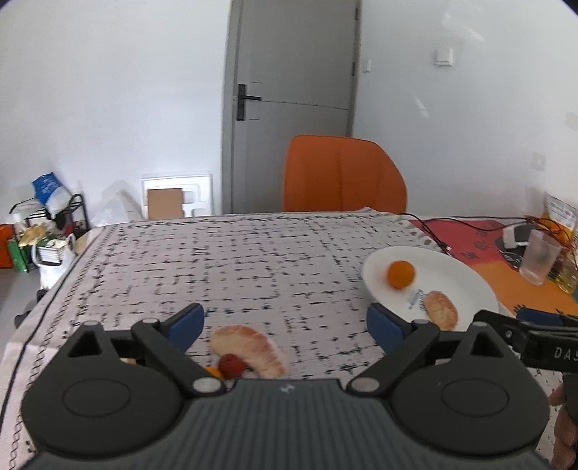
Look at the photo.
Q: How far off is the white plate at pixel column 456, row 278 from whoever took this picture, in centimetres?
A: 36.1 centimetres
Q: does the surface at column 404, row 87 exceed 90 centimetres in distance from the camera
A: yes
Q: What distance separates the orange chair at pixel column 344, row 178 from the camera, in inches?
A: 35.8 inches
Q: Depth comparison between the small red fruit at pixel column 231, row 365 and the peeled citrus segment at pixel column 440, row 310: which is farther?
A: the peeled citrus segment
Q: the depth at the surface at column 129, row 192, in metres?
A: 1.566 metres
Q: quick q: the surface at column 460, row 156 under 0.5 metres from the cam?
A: no
